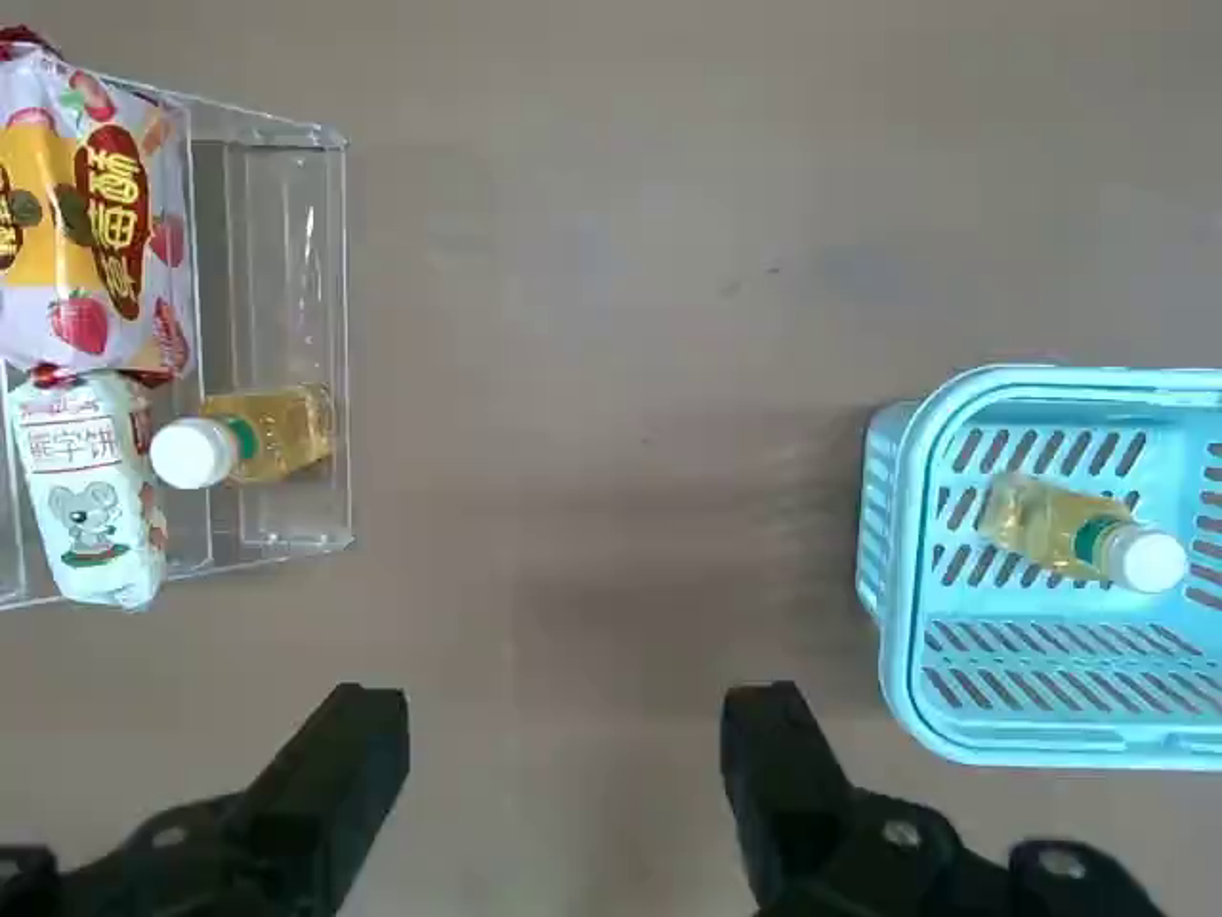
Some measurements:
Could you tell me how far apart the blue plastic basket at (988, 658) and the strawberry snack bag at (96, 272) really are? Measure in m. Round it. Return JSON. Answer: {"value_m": 0.62}
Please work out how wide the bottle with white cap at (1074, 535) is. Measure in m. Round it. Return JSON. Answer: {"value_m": 0.06}
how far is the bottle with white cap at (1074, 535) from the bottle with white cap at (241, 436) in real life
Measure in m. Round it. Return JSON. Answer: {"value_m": 0.54}
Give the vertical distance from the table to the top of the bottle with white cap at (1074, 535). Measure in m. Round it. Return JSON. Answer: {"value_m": 0.16}
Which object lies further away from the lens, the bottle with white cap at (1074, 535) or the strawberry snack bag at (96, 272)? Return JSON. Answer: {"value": "bottle with white cap"}
